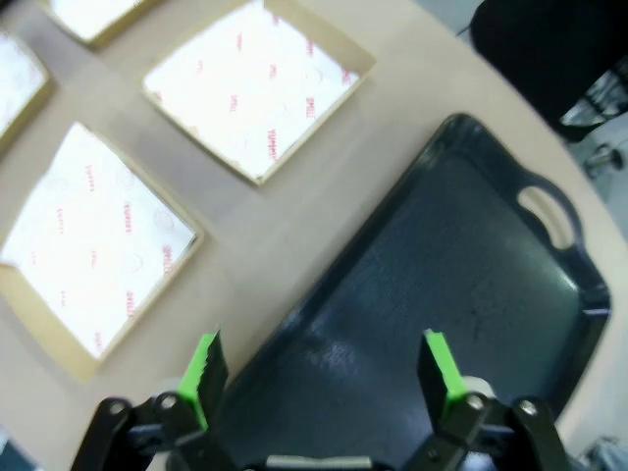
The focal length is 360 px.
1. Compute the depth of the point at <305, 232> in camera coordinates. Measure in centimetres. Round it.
Approximately 26 centimetres.
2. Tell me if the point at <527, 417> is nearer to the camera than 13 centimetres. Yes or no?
Yes.
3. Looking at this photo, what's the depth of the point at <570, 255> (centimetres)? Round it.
Approximately 30 centimetres.
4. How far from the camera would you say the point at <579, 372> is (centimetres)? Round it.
Approximately 28 centimetres.
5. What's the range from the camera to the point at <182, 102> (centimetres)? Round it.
Approximately 24 centimetres.
